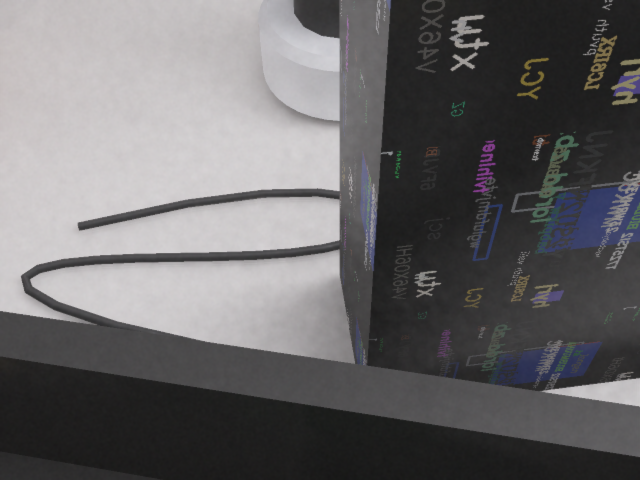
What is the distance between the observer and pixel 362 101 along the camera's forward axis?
0.162m

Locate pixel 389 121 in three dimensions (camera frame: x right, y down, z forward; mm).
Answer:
(13, -22, 138)

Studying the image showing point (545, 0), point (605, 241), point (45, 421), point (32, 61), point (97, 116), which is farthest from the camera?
point (32, 61)

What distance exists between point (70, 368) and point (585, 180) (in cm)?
12.3

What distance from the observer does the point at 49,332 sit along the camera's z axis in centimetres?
17.8

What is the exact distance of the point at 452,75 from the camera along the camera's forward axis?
5.15 inches

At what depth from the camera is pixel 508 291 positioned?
192 millimetres

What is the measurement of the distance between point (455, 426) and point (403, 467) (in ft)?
0.098

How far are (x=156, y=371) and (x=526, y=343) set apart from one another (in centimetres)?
10.8

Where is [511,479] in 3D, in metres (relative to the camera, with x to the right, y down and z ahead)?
(0.046, 0.058, 0.179)

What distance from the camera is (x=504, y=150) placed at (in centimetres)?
14.8

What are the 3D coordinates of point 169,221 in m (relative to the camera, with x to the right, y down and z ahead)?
(-0.059, -0.007, 0.293)

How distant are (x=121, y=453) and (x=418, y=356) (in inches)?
3.56

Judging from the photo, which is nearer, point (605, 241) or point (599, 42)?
point (599, 42)

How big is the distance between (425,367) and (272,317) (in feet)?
0.219

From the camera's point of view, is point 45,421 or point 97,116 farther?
point 97,116

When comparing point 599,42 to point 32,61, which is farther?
point 32,61

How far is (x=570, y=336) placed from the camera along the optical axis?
0.217 meters

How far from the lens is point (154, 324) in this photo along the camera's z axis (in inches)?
10.45

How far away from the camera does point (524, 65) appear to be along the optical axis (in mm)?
131

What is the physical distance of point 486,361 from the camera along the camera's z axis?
22.3cm

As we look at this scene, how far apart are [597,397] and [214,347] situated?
13.9 cm

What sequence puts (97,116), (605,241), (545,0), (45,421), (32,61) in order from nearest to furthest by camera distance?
(545,0) < (605,241) < (45,421) < (97,116) < (32,61)
